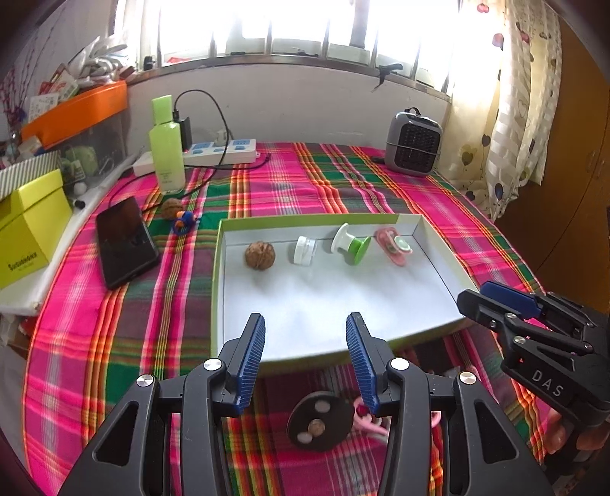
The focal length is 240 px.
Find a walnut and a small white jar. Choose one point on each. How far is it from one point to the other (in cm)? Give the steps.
Walnut: at (260, 256), depth: about 21.4 cm
Small white jar: at (305, 250), depth: about 22.1 cm
Difference across the image: about 4.2 cm
Depth difference = 22.1 - 21.4 = 0.7 cm
Total distance = sqrt(difference across the image^2 + depth difference^2) = sqrt(4.2^2 + 0.7^2) = 4.3 cm
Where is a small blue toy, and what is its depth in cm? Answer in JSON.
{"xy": [185, 221], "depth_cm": 24.8}
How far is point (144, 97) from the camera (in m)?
0.380
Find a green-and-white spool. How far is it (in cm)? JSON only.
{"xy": [350, 244], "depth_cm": 23.3}
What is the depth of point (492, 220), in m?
0.518
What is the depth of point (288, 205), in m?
0.309
